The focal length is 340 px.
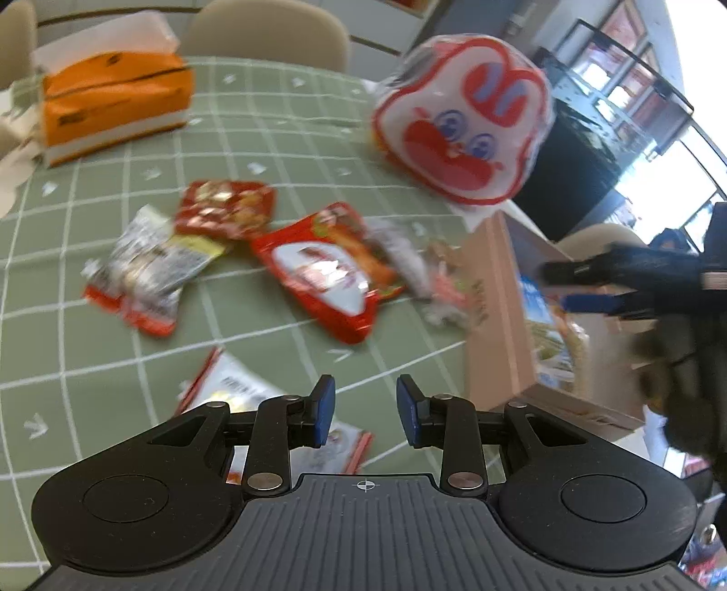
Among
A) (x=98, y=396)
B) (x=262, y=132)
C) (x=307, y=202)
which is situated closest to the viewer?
(x=98, y=396)

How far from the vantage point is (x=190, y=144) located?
0.270 m

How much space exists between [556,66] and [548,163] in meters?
0.725

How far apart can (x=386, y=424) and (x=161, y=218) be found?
0.665 ft

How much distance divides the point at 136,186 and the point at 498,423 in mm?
288

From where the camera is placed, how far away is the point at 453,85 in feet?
0.999

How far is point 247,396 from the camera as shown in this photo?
16.1 cm

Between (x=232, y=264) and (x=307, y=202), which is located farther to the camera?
(x=307, y=202)

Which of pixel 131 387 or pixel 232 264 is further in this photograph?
pixel 232 264

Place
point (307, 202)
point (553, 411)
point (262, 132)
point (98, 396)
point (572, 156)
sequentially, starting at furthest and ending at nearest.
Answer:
1. point (572, 156)
2. point (262, 132)
3. point (307, 202)
4. point (553, 411)
5. point (98, 396)

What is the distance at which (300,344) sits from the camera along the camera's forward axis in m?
0.211

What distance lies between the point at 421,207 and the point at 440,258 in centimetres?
8.6

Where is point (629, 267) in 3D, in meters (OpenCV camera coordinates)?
(0.168, -0.021, 0.167)

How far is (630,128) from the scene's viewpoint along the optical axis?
1.361 metres

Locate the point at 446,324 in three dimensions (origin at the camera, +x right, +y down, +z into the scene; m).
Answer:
(0.069, 0.020, 0.279)

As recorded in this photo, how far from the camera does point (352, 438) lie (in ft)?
0.615

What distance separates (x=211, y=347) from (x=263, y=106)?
12.73 inches

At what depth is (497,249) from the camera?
28.5 cm

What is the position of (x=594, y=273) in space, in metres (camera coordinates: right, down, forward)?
(0.149, -0.018, 0.184)

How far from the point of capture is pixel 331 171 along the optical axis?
0.336 meters

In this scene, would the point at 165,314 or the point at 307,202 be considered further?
the point at 307,202

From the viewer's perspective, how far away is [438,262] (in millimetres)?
309

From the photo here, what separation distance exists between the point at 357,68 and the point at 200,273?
127.9cm
